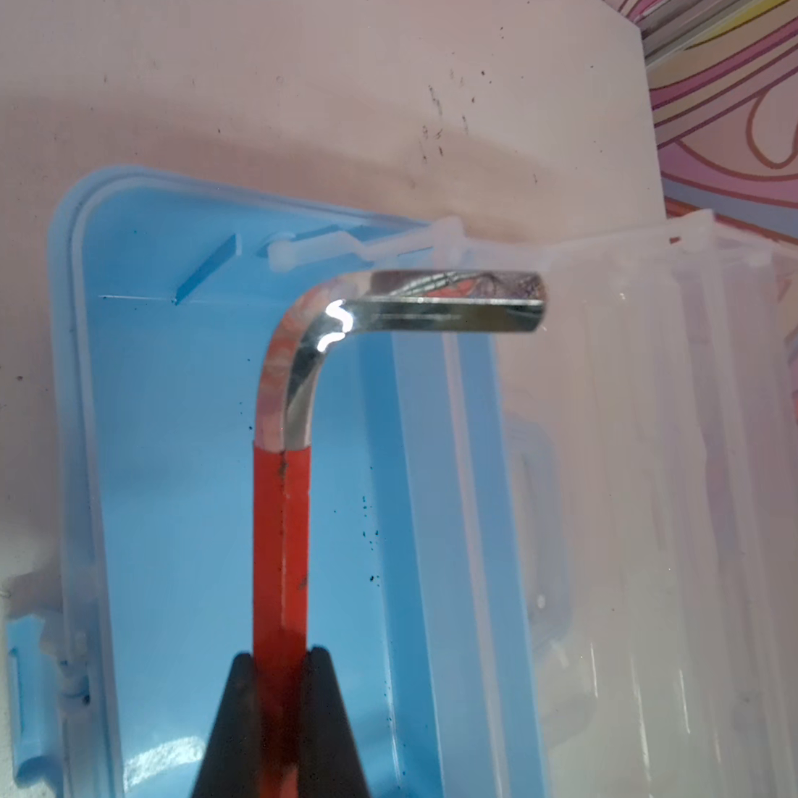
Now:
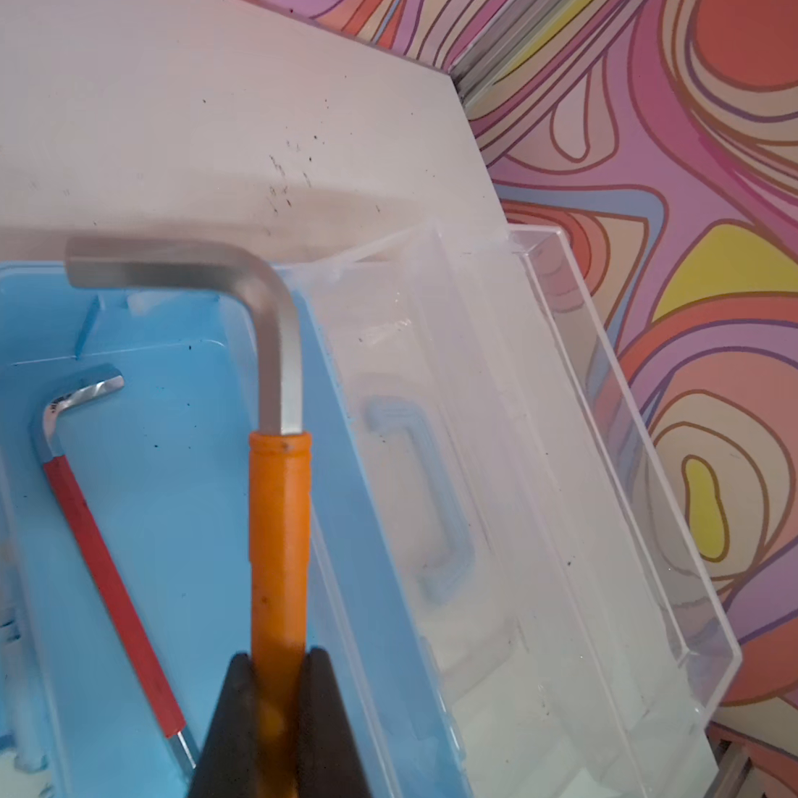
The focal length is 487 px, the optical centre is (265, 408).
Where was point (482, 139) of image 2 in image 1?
[657, 115]
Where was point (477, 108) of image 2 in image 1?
[659, 76]
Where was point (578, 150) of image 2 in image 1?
[779, 153]
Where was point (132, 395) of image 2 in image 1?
[237, 359]
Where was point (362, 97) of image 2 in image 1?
[542, 33]
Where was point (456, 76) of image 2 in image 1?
[644, 29]
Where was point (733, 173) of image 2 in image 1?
out of view
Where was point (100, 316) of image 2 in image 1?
[230, 260]
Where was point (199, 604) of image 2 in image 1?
hidden
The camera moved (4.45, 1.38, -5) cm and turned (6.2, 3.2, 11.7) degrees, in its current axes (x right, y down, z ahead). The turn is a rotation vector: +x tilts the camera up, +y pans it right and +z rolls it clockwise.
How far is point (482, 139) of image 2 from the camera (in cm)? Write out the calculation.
Same point in image 1: (657, 115)
Lens distortion: small, but non-square pixels can throw off triangulation
Estimated depth ≈ 62.1 cm
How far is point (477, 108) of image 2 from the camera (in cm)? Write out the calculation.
Same point in image 1: (659, 76)
Lens distortion: small, but non-square pixels can throw off triangulation
Estimated depth ≈ 62.3 cm
